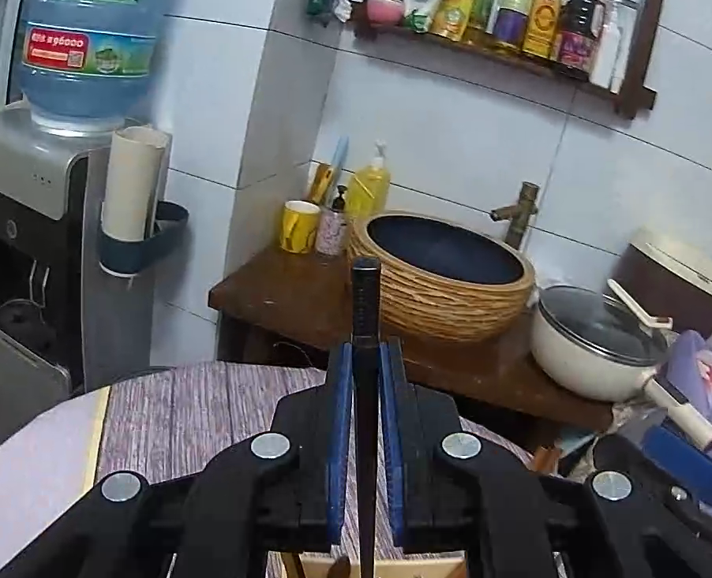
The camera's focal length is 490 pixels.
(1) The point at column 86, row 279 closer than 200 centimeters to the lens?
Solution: Yes.
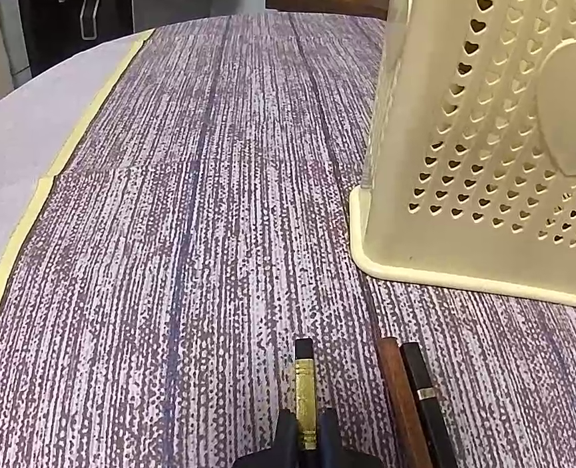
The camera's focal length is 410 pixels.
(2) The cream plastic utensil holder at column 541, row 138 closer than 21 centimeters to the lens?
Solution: Yes.
